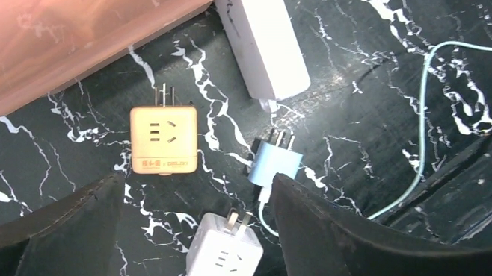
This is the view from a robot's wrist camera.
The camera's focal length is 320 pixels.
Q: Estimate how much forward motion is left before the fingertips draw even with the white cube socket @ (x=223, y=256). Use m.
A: Around 0.024 m
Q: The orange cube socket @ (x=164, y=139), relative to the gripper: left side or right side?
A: Left
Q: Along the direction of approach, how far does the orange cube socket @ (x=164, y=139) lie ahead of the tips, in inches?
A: Around 3.7 in
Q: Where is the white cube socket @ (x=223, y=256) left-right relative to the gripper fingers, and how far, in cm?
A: Right by 2.3 cm
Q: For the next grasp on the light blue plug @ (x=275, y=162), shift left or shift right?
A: Right
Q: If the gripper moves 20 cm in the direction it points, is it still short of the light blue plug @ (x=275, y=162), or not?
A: No
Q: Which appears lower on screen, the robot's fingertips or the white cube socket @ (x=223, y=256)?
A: The white cube socket @ (x=223, y=256)
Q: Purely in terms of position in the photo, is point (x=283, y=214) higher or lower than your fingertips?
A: Lower
